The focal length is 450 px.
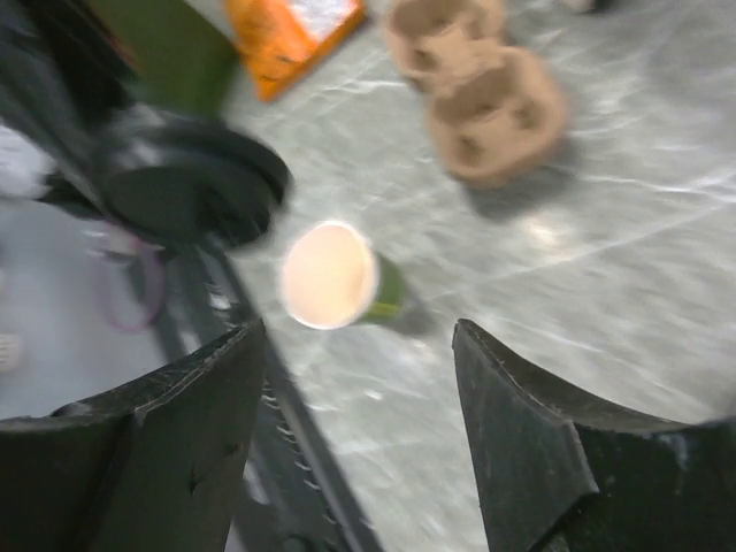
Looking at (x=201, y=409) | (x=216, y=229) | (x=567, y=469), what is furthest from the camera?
(x=216, y=229)

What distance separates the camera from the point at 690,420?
33.6cm

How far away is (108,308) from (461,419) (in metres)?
0.529

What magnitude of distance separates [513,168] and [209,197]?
0.256m

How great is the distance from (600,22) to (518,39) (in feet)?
0.244

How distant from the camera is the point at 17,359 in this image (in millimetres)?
728

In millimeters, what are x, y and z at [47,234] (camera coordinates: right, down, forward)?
(-553, -67, 753)

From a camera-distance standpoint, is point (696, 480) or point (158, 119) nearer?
point (696, 480)

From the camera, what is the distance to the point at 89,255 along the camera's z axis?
2.266 ft

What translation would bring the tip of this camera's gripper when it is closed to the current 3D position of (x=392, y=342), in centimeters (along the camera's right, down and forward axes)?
(2.1, 5.0, 30.2)

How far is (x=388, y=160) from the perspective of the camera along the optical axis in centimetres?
48.9

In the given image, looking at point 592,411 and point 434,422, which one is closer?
point 592,411

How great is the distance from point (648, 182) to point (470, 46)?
206 millimetres

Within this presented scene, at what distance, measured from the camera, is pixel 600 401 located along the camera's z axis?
8.3 centimetres

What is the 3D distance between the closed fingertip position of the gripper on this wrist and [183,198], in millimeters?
108

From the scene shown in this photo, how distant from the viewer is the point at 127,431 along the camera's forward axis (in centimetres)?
6.8

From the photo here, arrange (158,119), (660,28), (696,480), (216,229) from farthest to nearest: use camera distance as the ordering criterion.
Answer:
(660,28) > (216,229) > (158,119) > (696,480)

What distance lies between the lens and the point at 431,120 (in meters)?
0.399

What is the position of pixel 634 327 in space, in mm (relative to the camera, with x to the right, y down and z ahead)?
(208, 43, 362)

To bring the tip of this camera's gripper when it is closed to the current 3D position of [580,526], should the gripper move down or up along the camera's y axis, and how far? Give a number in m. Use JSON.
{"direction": "down", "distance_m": 0.018}

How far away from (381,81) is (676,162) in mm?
308

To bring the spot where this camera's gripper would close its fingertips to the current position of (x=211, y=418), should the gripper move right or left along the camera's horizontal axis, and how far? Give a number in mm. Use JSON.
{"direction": "left", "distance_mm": 31}

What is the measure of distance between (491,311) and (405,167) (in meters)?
0.177

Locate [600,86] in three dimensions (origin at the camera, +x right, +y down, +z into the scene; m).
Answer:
(0.202, -0.169, 0.405)

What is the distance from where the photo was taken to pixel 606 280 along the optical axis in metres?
0.377

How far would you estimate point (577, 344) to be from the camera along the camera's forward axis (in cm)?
37.8

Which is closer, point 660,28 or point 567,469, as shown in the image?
point 567,469
